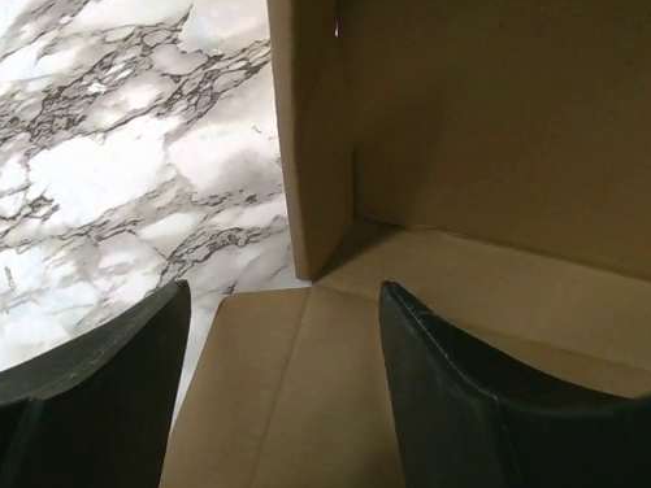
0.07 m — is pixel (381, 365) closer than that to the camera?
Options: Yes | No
No
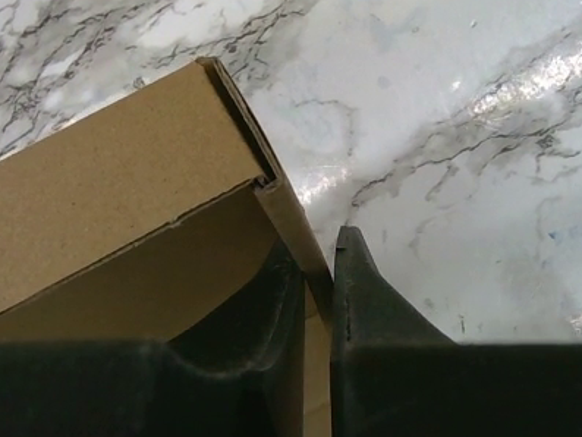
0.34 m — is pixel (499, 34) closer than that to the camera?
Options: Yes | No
Yes
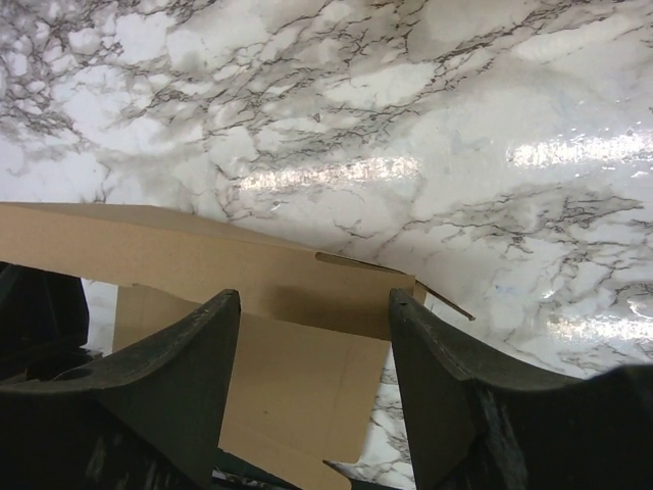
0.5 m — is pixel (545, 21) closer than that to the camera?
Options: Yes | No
Yes
